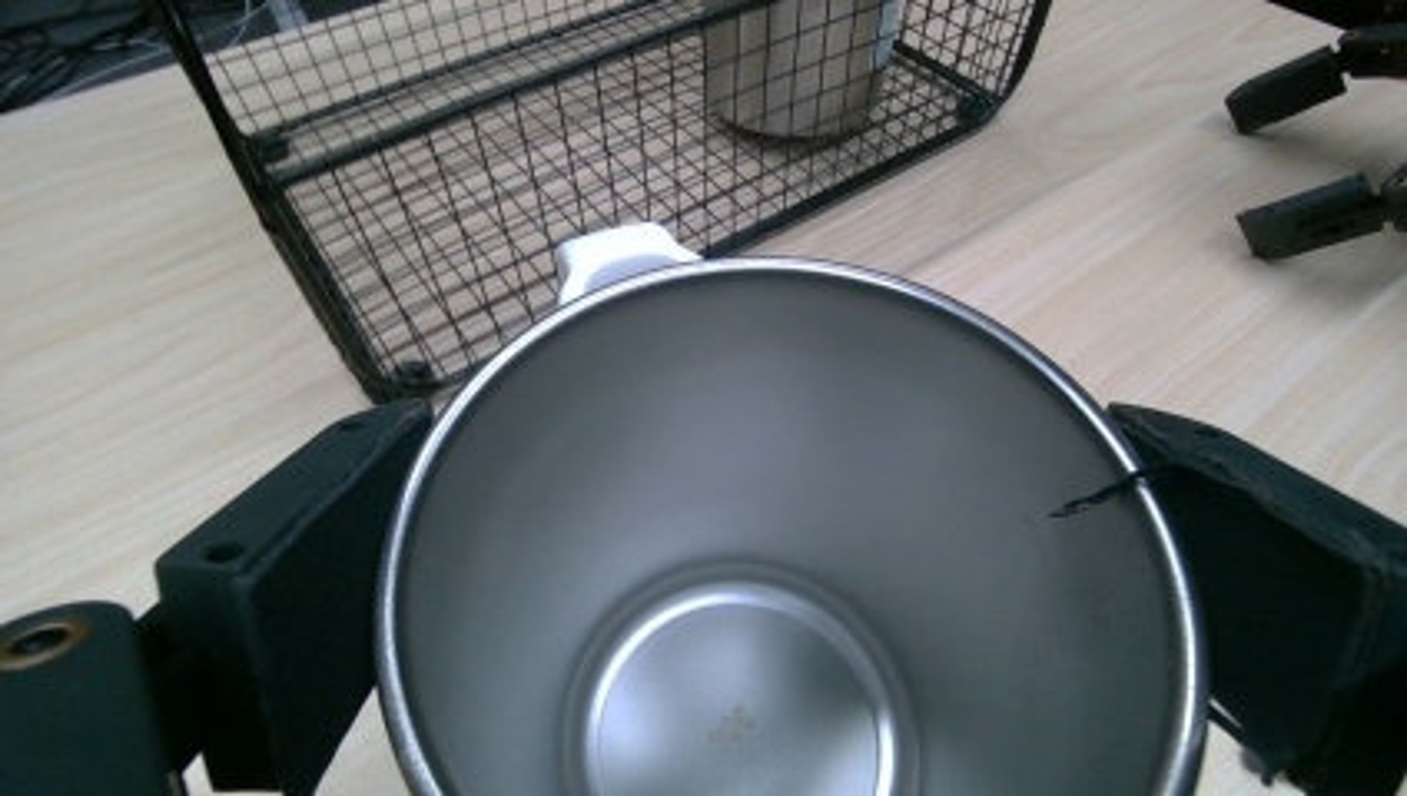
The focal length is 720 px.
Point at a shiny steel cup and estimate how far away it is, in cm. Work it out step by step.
Position in the image: (798, 54)
Edge pixels: (708, 67), (884, 67)
Size in the image = 884 - 708 = 176 px
Real size ≈ 7.9 cm
Distance from the camera = focal length × real size / size in the image = 720 × 7.9 / 176 = 32.3 cm
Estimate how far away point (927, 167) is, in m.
0.34
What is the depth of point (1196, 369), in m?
0.27
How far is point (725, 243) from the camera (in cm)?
30.0
